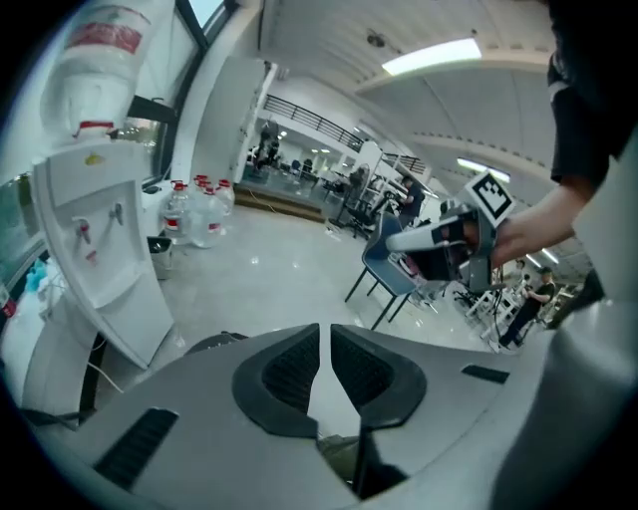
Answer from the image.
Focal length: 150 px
Can you see whether the spot at pixel (220,135) or the spot at pixel (257,300) is farther from the camera? the spot at pixel (220,135)
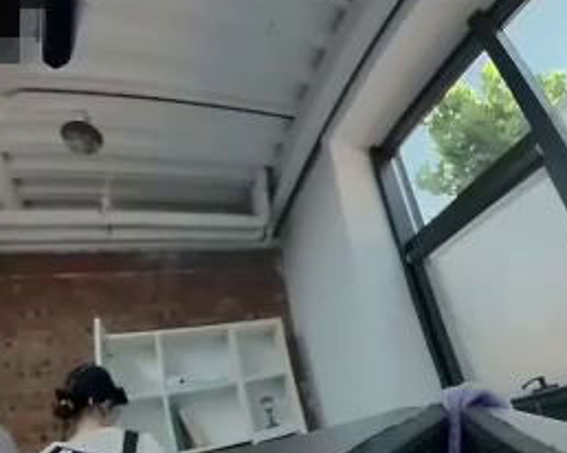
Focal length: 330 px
Can you see whether the spot at pixel (554,108) or the spot at pixel (284,302) is farther from the camera? the spot at pixel (284,302)
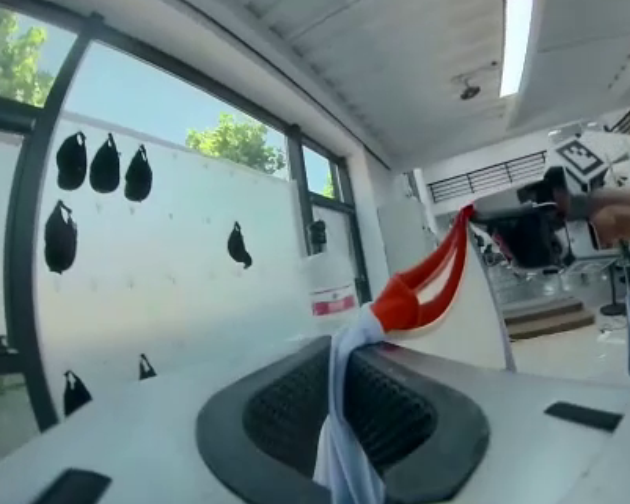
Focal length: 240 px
Can you see whether the spot at pixel (220,46) or the spot at pixel (357,272) is farther from the camera? the spot at pixel (357,272)
